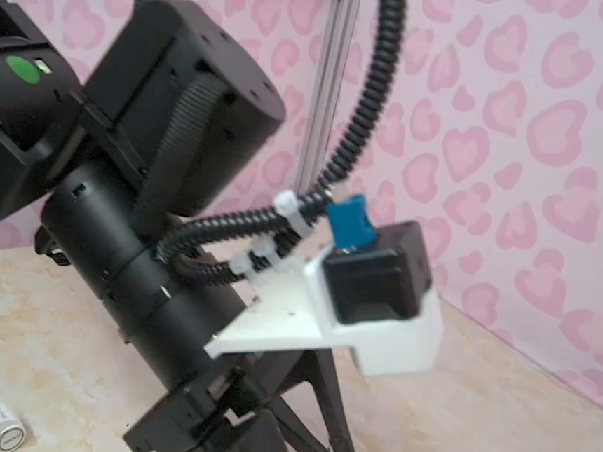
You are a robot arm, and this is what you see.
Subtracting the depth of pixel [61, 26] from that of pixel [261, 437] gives -45 centimetres.
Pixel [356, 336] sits 17 centimetres from the camera.
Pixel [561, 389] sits 61 centimetres from the camera.
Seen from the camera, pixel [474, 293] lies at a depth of 74 centimetres.
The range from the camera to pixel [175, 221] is 20 centimetres.
